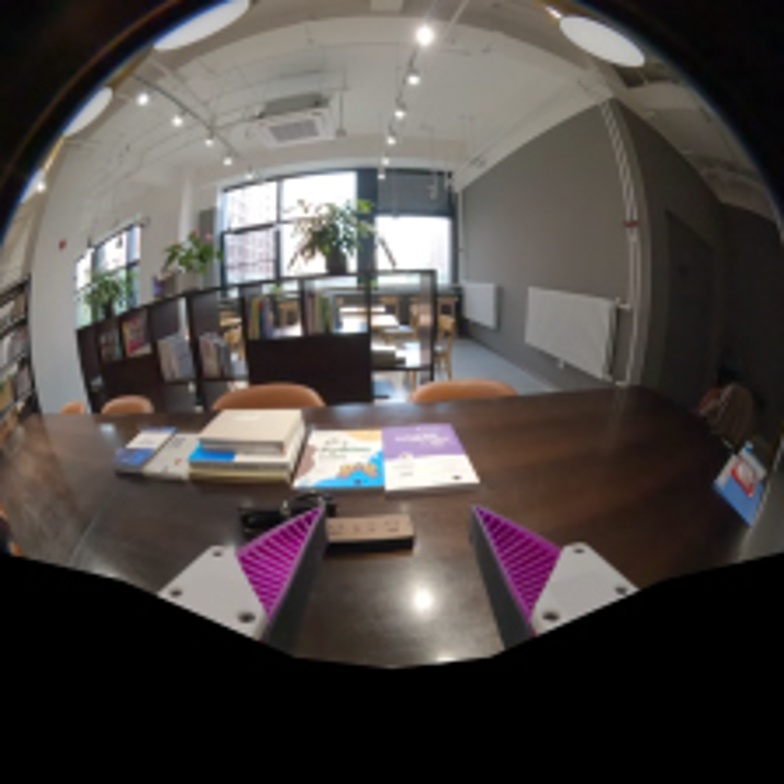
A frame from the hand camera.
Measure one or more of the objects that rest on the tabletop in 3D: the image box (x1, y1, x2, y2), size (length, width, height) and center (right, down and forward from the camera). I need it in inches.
1. brown power strip: [326, 514, 413, 550], [5.6, 2.0, 1.2], [-1.5, 9.4, 18.5] in

